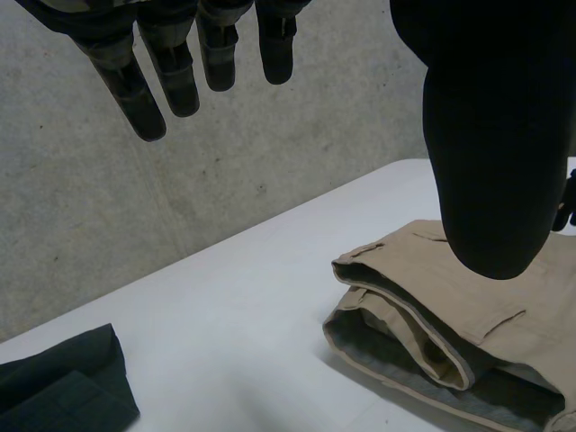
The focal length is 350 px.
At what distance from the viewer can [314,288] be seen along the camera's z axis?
0.47 m

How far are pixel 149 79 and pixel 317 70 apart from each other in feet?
1.26

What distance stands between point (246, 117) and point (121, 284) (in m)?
0.43

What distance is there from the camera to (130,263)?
690 millimetres

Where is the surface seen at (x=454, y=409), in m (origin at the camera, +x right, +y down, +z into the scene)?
(0.116, 0.133, 0.244)

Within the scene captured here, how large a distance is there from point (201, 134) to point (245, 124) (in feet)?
0.33

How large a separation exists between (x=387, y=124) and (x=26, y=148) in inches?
32.21

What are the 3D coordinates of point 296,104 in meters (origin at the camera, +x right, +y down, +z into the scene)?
(0.018, -0.265, 0.820)

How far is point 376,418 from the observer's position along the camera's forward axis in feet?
0.90

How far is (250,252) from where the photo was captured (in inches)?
25.85

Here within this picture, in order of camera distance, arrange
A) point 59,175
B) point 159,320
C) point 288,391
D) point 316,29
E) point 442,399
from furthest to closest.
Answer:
1. point 316,29
2. point 59,175
3. point 159,320
4. point 288,391
5. point 442,399

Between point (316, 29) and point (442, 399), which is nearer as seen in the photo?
point (442, 399)

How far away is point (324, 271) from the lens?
50.7cm

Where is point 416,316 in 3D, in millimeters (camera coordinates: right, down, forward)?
(92, 71, 255)

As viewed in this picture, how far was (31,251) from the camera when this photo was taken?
0.60 m

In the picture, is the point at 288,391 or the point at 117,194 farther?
the point at 117,194

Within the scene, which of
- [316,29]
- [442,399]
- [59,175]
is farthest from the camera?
[316,29]

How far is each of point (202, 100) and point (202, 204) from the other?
0.21 metres

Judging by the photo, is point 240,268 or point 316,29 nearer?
point 240,268

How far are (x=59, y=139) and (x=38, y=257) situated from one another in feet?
0.69

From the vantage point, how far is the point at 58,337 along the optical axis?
1.844 feet

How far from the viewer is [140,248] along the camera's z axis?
2.282ft

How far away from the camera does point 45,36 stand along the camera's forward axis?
1.869ft
